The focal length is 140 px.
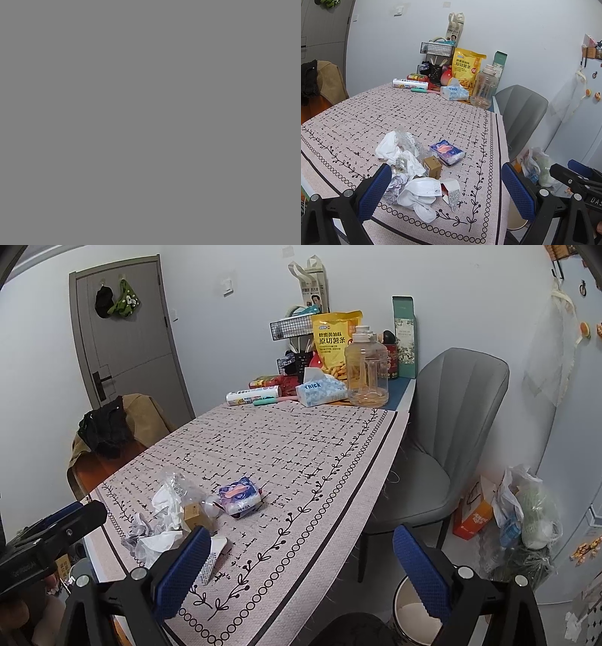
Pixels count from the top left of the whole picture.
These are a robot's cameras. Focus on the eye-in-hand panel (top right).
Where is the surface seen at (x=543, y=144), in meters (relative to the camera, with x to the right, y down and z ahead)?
(0.954, 0.218, 1.188)

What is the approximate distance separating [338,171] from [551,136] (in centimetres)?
156.1

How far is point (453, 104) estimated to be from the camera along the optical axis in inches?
26.45

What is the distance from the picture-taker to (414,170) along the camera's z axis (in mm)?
243

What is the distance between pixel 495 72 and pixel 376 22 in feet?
4.565

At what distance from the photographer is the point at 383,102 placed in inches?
21.20

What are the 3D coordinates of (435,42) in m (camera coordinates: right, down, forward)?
(-0.124, -0.652, 0.983)

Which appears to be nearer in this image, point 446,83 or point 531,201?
point 531,201

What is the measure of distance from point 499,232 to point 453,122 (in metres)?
0.398

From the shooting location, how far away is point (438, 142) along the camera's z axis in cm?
39.5

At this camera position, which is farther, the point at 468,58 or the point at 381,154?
the point at 468,58

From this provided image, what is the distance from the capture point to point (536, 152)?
109.8 cm

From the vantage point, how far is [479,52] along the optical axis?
101.6cm

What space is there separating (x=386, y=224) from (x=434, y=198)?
0.098 m

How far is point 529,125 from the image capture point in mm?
762

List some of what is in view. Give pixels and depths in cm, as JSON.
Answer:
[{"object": "yellow snack bag", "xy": [468, 67], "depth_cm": 82.2}, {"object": "counter", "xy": [423, 114], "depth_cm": 52.2}]

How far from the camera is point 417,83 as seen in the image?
725 millimetres

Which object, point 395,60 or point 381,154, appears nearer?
point 381,154
